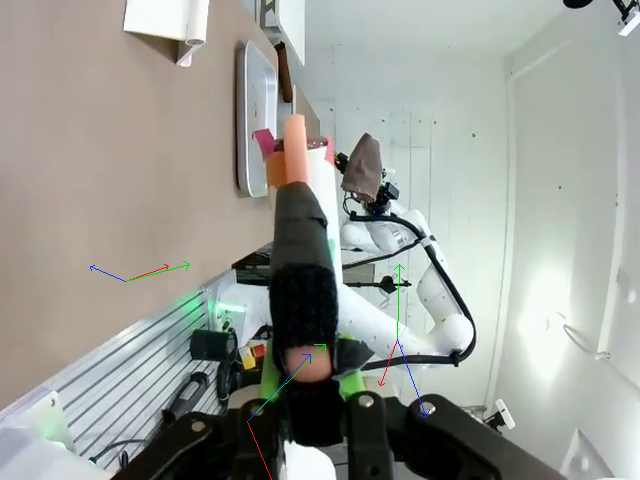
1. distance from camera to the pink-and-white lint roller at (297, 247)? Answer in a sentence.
I'd say 0.12 meters.
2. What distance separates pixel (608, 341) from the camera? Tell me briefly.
Approximately 1.98 meters.
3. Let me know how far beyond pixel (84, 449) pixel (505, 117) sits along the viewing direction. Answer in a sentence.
Pixel (505, 117) is 3.11 meters farther back.
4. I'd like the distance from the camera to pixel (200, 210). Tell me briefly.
0.65 meters, roughly.
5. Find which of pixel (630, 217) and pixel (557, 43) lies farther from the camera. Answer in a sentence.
It's pixel (557, 43).
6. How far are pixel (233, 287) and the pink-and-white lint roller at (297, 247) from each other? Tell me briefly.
Approximately 1.05 meters.
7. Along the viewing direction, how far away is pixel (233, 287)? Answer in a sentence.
Pixel (233, 287) sits about 1.13 meters away.
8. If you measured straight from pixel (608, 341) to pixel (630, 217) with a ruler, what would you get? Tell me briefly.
About 0.79 meters.
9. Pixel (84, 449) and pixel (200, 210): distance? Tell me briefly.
Roughly 0.44 meters.
